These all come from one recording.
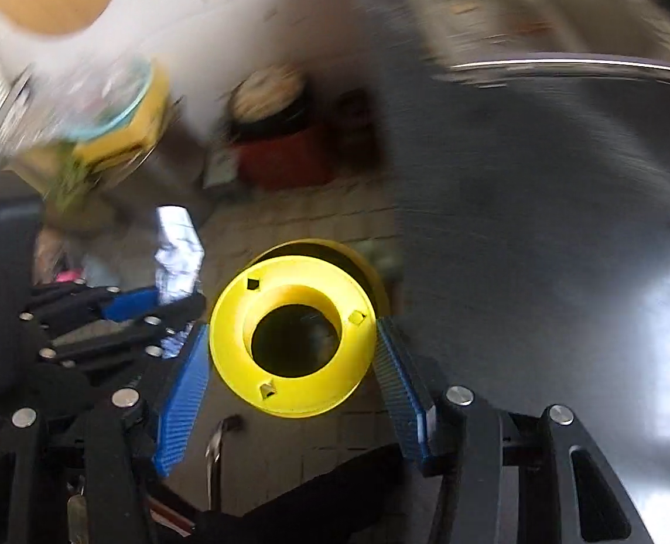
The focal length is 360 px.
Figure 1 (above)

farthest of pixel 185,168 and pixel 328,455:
Pixel 185,168.
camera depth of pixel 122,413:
65 mm.
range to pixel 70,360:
130 mm.
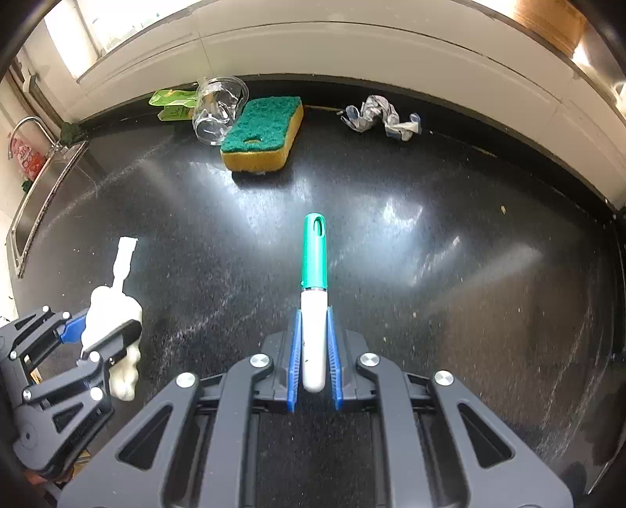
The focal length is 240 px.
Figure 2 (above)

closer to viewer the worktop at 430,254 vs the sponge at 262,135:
The worktop.
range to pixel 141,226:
203 mm.
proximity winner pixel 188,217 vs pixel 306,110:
Pixel 188,217.
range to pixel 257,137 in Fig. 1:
946 mm.
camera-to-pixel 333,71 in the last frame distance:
212 mm.
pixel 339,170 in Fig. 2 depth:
205 mm.
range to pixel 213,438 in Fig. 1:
910 mm.
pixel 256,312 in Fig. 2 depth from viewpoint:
162 mm.
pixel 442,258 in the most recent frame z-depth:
166 mm.
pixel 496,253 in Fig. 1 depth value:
208 mm.
